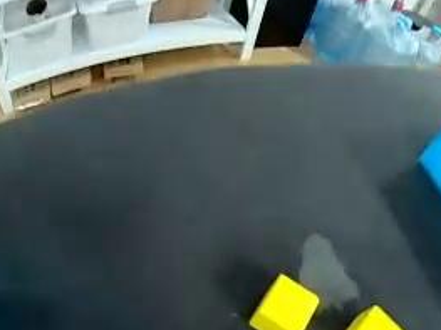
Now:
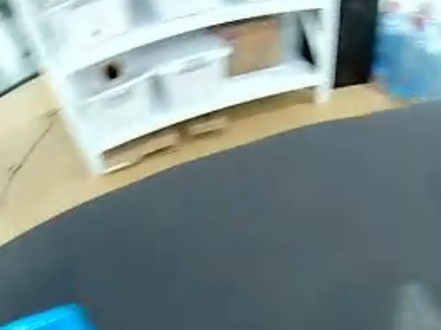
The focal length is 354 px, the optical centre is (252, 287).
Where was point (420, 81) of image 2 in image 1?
[350, 52]
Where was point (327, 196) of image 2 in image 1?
[236, 140]
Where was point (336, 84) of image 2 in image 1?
[259, 43]
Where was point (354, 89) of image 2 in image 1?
[280, 51]
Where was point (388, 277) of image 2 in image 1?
[292, 229]
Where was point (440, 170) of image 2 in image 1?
[359, 130]
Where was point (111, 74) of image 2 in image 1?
[35, 9]
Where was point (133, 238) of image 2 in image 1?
[24, 171]
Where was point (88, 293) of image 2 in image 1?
out of view
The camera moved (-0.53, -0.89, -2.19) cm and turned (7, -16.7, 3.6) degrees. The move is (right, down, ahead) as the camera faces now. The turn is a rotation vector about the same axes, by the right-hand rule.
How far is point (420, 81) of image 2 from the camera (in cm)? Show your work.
In image 1: (350, 52)
Lens distortion: too large to triangulate
Estimated depth ≈ 131.4 cm
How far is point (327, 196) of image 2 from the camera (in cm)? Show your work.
In image 1: (236, 140)
Lens distortion: too large to triangulate
Estimated depth ≈ 32.4 cm
